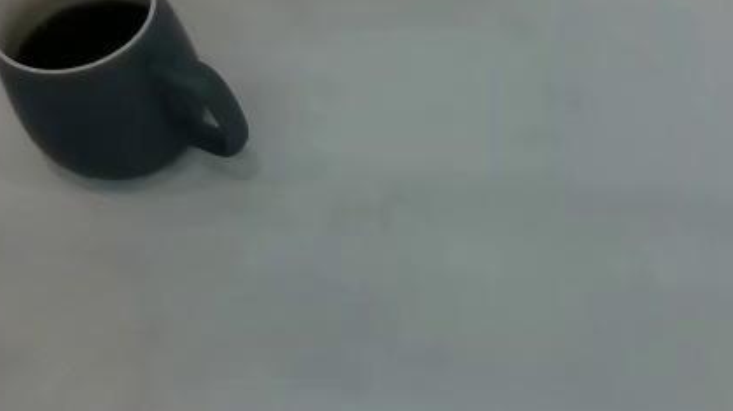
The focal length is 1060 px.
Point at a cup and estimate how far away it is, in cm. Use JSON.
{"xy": [104, 105], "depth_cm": 51.2}
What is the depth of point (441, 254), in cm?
54.0
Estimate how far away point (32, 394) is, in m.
0.504
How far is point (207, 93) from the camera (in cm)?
51.5
